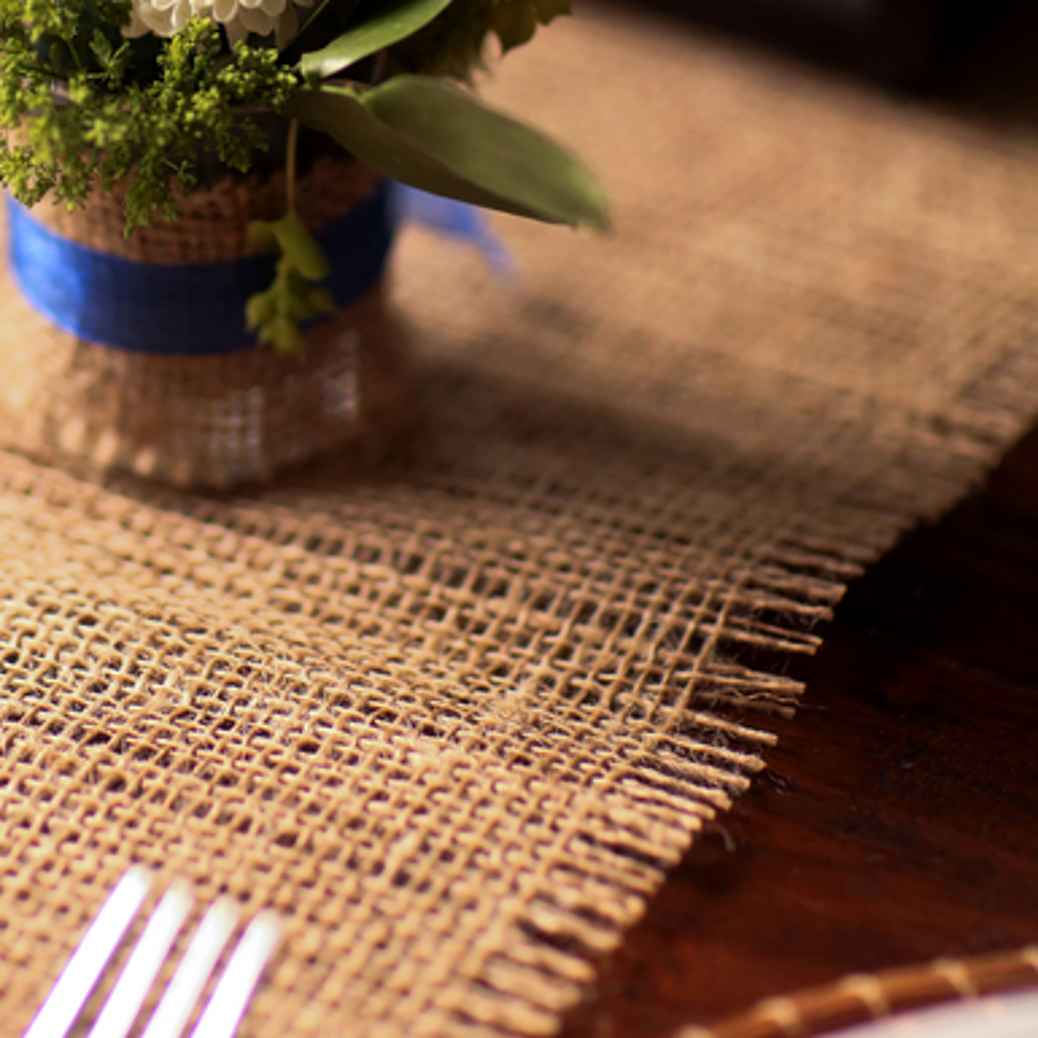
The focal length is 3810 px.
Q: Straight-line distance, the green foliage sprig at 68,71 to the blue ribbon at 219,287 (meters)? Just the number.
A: 0.051
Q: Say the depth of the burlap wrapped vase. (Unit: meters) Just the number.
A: 0.659
